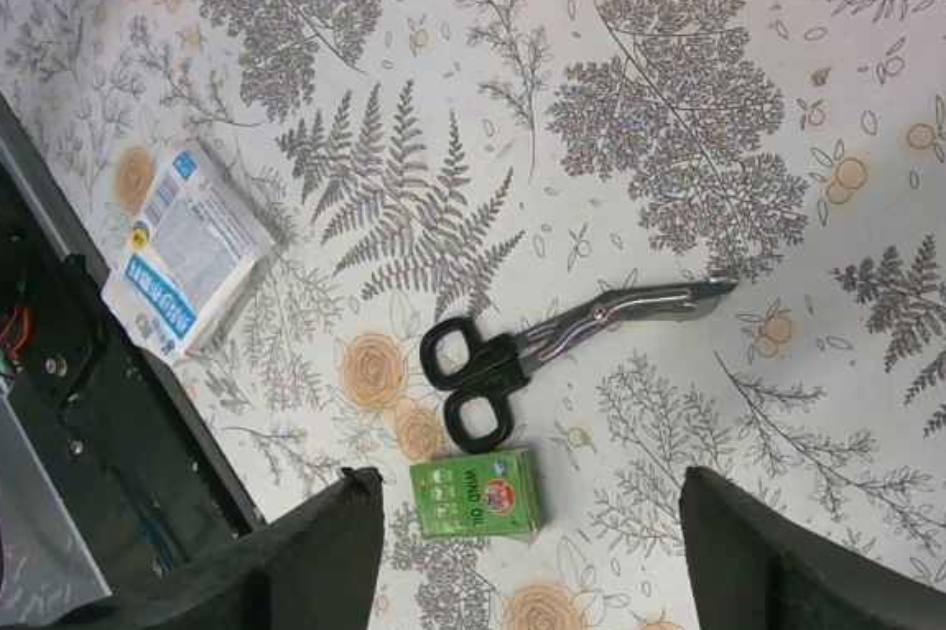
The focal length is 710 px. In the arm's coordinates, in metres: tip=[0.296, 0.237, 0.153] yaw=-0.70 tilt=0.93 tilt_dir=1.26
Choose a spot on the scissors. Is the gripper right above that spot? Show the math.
Scissors: at (505, 357)
Going straight down, the gripper lands at: (706, 427)
Error right in the picture: about -0.088 m
Error up in the picture: about 0.028 m
Picture right, in the arm's axes = (cos(yaw), sin(yaw)) = (cos(-0.70), sin(-0.70)) = (0.765, -0.644)
Picture up, in the arm's axes = (-sin(yaw), cos(yaw)) = (0.644, 0.765)
Move = error right * picture right + error up * picture up = -0.088 * (0.765, -0.644) + 0.028 * (0.644, 0.765) = (-0.049, 0.078) m
Goal = tip + move = (0.296, 0.237) + (-0.049, 0.078) = (0.247, 0.315) m
Distance to move = sqrt((-0.049)^2 + 0.078^2) = 0.092 m
Lined up (within 0.02 m)? 0.092 >= 0.02, so no
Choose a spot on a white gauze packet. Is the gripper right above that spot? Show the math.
White gauze packet: at (196, 245)
Going straight down, the gripper lands at: (706, 427)
Error right in the picture: about -0.269 m
Error up in the picture: about 0.090 m
Picture right, in the arm's axes = (cos(yaw), sin(yaw)) = (cos(-0.70), sin(-0.70)) = (0.765, -0.644)
Picture up, in the arm's axes = (-sin(yaw), cos(yaw)) = (0.644, 0.765)
Move = error right * picture right + error up * picture up = -0.269 * (0.765, -0.644) + 0.090 * (0.644, 0.765) = (-0.148, 0.242) m
Goal = tip + move = (0.296, 0.237) + (-0.148, 0.242) = (0.148, 0.479) m
Distance to move = sqrt((-0.148)^2 + 0.242^2) = 0.284 m
Lined up (within 0.02 m)? 0.284 >= 0.02, so no
